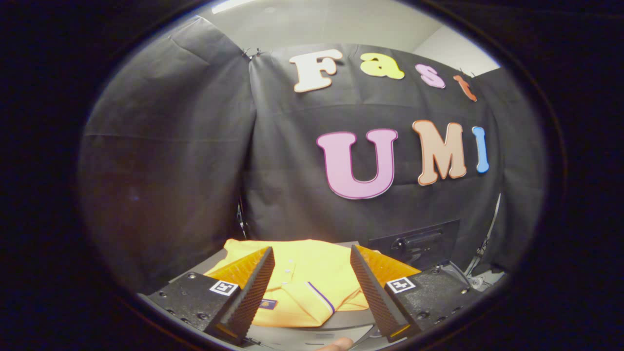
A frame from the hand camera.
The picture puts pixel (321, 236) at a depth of 62.7 cm.
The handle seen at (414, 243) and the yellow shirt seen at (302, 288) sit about 35.4 cm from each other.
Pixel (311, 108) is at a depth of 58.4 cm.
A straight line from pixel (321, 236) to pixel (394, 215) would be 32.1 cm long.
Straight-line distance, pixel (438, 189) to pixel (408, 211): 18.0 cm.
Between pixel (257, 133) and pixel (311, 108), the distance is 24.9 cm.
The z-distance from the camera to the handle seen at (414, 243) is 36.8 cm.
